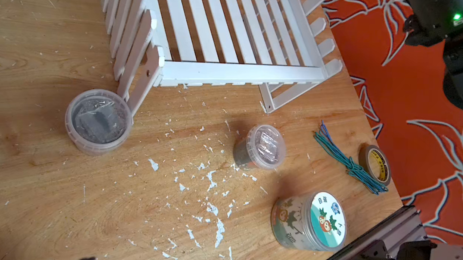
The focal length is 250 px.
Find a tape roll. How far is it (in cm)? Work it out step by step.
Location: (372, 158)
Edges: (361, 148), (391, 178)
Size in pixels = sqrt((391 - 361)^2 + (178 - 148)^2) = 42 px
True size ≈ 10.9 cm
Depth = focal length * true size / size in pixels = 250 * 10.9 / 42 = 64.9 cm
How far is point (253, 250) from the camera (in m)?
0.403
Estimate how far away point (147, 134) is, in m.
0.375
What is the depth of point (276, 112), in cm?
53.2
